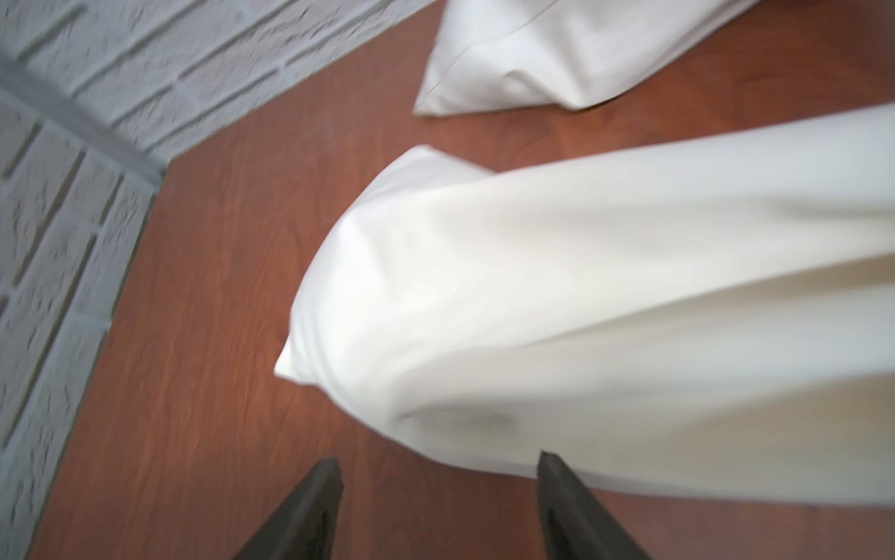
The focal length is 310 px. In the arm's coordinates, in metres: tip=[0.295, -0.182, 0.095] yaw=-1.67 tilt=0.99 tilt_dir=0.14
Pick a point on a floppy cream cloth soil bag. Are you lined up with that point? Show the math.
Floppy cream cloth soil bag: at (517, 53)
Going straight down, the gripper lands at: (491, 465)
Offset right in the image ≈ 0.046 m
Offset up in the image ≈ 0.242 m
Image right, in the arm's axes = (cos(yaw), sin(yaw)) = (cos(-1.67), sin(-1.67)) = (-0.099, -0.995)
Image up, in the arm's axes = (-sin(yaw), cos(yaw)) = (0.995, -0.099)
Move = offset right × image right + offset up × image up = 0.046 × (-0.099, -0.995) + 0.242 × (0.995, -0.099) = (0.236, -0.070) m
Goal = tip + move = (0.295, -0.182) + (0.236, -0.070) = (0.531, -0.252) m
Length of the move = √(0.236² + (-0.070)²) = 0.246 m
Lined up (within 0.02 m)? 0.246 ≥ 0.02, so no
